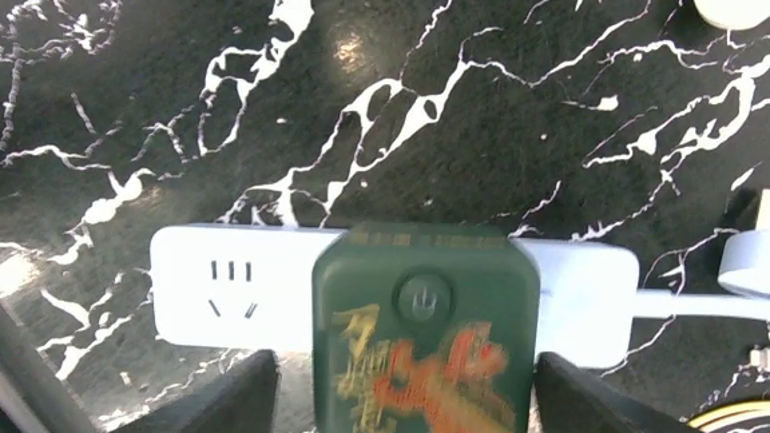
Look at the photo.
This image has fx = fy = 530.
Suppose you drive the end effector forward by 1 in. Would you still come up short of the small white power strip at (233, 283)?
Answer:
Yes.
Gripper needs to go left or right to reach the small white power strip at (233, 283)?
Answer:
Left, judging by the image.
